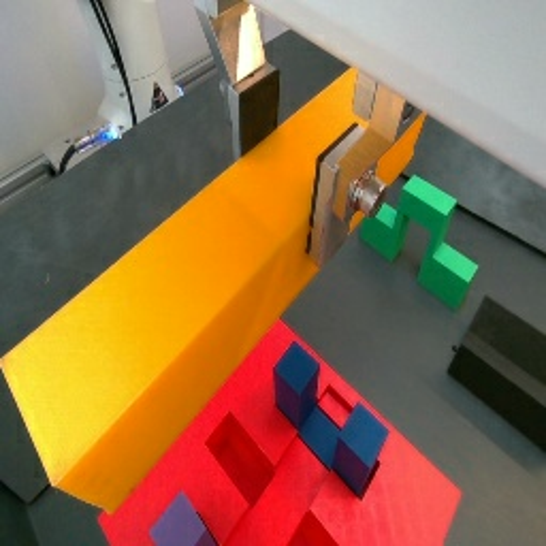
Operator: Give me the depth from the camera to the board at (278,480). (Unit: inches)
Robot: 12.3 inches or so.
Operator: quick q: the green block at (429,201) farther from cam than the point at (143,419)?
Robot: yes
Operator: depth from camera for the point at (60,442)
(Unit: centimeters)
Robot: I'd say 9.7 centimeters.
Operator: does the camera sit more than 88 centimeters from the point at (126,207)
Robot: no
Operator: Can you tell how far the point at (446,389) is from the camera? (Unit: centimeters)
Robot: Estimated at 39.6 centimeters.
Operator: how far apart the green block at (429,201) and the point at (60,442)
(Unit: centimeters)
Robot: 42.8 centimeters
